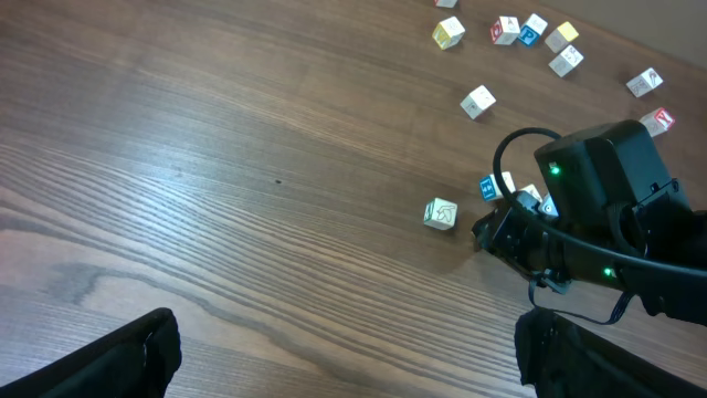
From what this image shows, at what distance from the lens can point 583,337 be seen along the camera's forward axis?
0.244 feet

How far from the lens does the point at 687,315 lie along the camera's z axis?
0.21 meters

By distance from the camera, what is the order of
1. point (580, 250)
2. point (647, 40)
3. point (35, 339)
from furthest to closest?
point (647, 40)
point (35, 339)
point (580, 250)

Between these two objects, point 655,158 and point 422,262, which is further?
point 422,262

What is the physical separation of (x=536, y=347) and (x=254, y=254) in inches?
14.33

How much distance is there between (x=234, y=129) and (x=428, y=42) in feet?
1.04

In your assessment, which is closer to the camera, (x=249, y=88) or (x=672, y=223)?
(x=672, y=223)

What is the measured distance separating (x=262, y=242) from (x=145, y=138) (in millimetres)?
190

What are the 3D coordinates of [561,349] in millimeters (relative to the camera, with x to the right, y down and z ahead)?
(46, 34, 79)

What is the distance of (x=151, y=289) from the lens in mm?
386

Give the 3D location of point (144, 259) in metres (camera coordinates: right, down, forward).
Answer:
(-0.232, 0.065, 0.393)

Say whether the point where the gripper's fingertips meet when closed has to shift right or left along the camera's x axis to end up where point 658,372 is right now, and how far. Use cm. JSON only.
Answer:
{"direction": "right", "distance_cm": 5.4}

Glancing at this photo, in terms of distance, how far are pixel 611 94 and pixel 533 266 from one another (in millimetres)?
420

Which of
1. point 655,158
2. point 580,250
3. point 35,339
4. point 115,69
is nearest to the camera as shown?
point 655,158

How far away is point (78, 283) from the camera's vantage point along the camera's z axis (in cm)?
37.5

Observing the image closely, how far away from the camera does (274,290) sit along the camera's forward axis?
409 mm

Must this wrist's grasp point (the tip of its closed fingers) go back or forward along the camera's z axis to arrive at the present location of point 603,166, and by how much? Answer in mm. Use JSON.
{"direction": "forward", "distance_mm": 144}

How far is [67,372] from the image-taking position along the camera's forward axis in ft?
0.20

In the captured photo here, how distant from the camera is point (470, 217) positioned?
47.8 centimetres

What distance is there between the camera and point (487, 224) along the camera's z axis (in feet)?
1.39

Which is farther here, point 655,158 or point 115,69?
point 115,69

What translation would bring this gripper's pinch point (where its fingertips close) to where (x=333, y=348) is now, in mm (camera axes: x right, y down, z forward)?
(-24, 134, 307)

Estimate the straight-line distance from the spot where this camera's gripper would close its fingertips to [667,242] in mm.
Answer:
252

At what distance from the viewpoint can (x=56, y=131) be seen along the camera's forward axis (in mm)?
412

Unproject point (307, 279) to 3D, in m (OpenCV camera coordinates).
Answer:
(-0.055, 0.092, 0.419)

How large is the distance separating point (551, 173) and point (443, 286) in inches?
8.73

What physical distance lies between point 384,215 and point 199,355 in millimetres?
262
